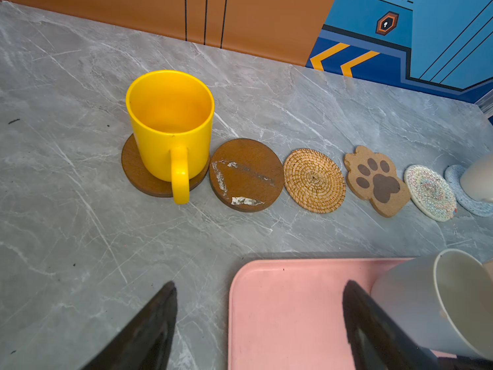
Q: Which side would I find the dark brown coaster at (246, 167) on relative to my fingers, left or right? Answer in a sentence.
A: To bring the tool in line with the dark brown coaster at (246, 167), nudge it left.
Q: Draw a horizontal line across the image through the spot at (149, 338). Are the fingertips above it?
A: Yes.
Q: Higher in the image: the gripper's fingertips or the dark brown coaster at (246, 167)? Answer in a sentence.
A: In the image, the dark brown coaster at (246, 167) appears higher than the gripper's fingertips.
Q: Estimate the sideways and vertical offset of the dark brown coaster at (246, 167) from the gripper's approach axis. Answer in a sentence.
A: The alignment correction needed for the dark brown coaster at (246, 167) in the gripper frame is 1.8cm left and 5.4cm down.
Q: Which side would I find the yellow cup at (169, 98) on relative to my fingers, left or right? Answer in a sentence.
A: To bring the tool in line with the yellow cup, nudge it left.
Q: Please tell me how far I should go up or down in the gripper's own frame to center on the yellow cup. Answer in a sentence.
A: To bring the jaws onto the yellow cup vertically in the wrist view, the gripper should travel 4.0cm up.
